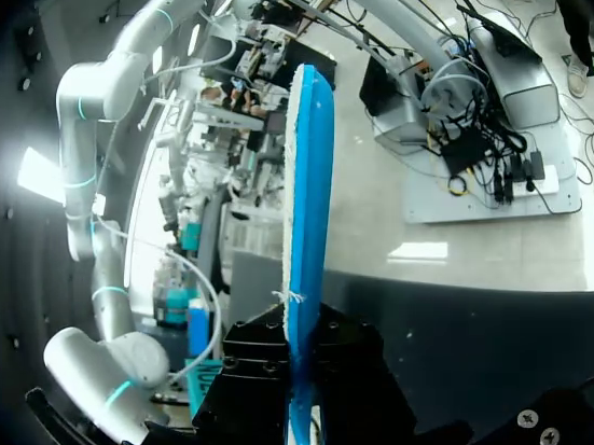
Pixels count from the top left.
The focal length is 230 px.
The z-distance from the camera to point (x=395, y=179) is 1099 millimetres.
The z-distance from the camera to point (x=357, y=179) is 1376 millimetres.
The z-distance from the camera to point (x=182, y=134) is 1424 millimetres.
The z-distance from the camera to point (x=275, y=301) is 432 millimetres.
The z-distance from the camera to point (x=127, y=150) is 4053 millimetres.
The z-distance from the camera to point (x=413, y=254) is 922 millimetres.
